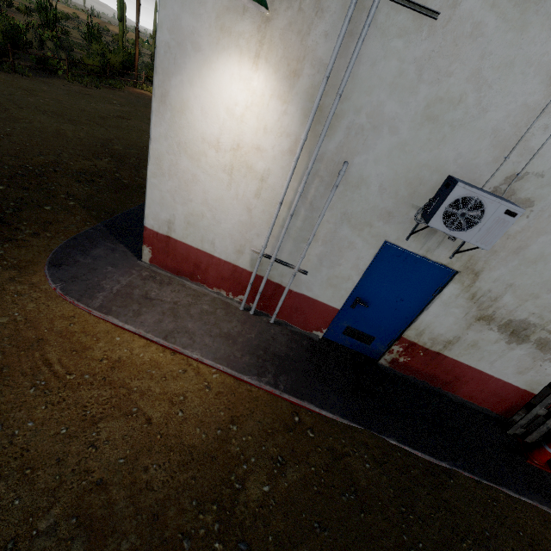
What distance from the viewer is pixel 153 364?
3.75 m

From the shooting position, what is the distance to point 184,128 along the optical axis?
3727 mm

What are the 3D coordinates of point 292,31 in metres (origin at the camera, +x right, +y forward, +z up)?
(0.18, 2.95, 2.62)

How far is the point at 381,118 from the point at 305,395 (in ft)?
12.4

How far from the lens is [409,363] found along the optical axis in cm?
493

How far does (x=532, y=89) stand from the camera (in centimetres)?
276

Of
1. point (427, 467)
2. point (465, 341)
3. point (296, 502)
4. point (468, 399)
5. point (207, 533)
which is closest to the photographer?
point (207, 533)

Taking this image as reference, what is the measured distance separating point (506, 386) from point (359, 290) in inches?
121

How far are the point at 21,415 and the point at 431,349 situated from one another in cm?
556

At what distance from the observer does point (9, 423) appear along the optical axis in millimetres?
2721

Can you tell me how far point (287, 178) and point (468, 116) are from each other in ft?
6.83

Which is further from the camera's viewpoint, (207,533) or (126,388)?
(126,388)

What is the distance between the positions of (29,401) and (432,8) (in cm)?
565

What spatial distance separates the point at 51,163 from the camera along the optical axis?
6.84m

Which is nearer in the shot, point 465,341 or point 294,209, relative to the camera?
point 294,209

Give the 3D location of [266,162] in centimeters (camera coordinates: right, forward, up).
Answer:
(-12, 371, 152)

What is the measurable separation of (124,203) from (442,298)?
6876mm

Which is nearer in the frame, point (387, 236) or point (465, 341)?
point (387, 236)

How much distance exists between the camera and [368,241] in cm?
395

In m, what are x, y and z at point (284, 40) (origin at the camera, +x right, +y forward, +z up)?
(0.10, 3.01, 2.56)

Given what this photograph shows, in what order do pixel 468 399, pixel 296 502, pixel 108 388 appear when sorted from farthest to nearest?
pixel 468 399, pixel 108 388, pixel 296 502

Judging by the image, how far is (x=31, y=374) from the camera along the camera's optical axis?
10.3ft

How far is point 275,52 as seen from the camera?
3.08 metres
